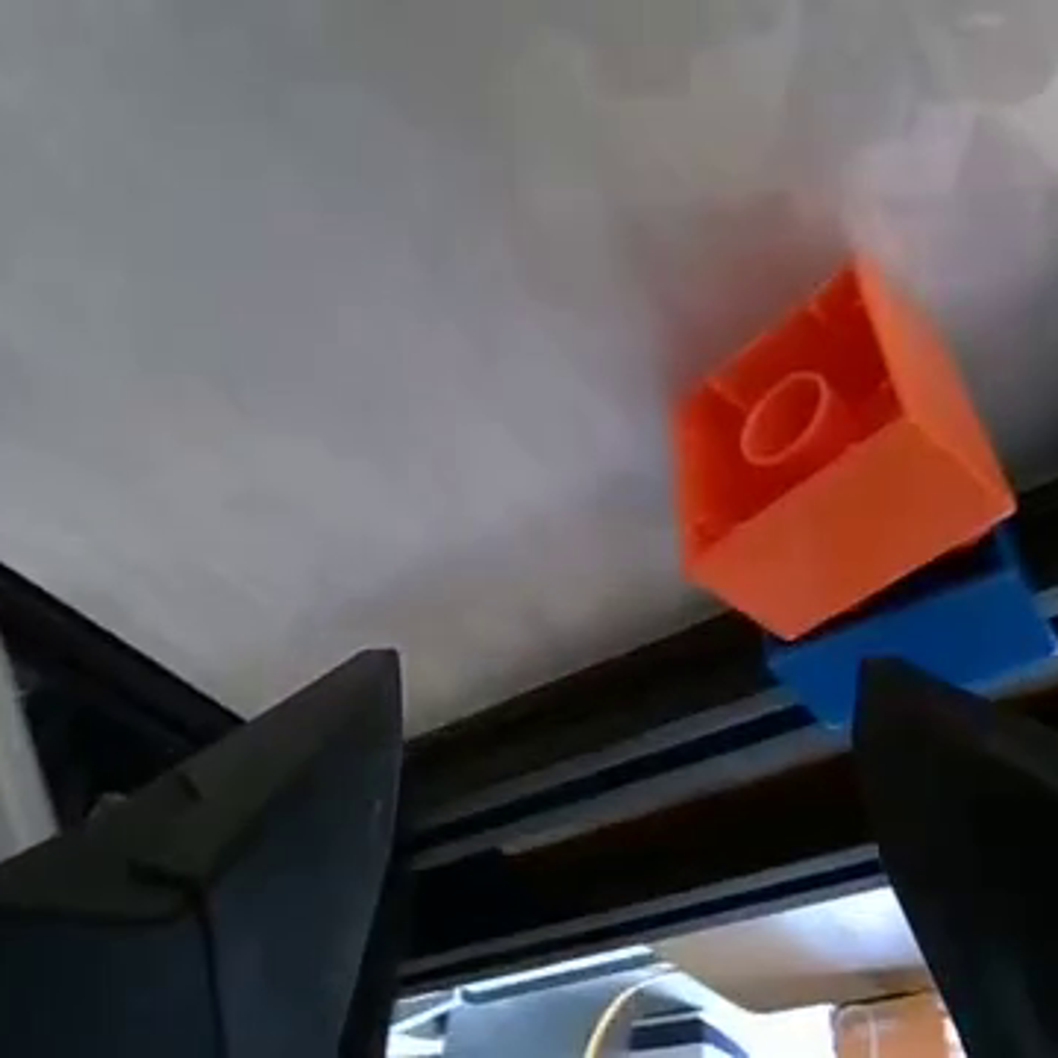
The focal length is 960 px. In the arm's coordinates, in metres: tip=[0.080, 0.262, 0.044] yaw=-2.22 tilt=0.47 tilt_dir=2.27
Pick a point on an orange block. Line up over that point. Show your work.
Orange block: pixel (839, 468)
Spot straight below the gripper: (660, 431)
Gap right in the picture ≈ 0.019 m
Gap up in the picture ≈ 0.020 m (measured in the arm's xy plane; from this camera angle, the point appears below the landing spot)
Picture right, in the arm's axes = (cos(yaw), sin(yaw)) = (cos(-2.22), sin(-2.22)) = (-0.605, -0.797)
Picture up, in the arm's axes = (-sin(yaw), cos(yaw)) = (0.797, -0.605)
Move = gap right × picture right + gap up × picture up = 0.019 × (-0.605, -0.797) + 0.020 × (0.797, -0.605) = (0.004, -0.027) m
Target = tip + move = (0.080, 0.262) + (0.004, -0.027) = (0.084, 0.235) m
Distance to move = √(0.004² + (-0.027)²) = 0.027 m
Lined up before the move (within 0.02 m)? 0.027 ≥ 0.02, so no
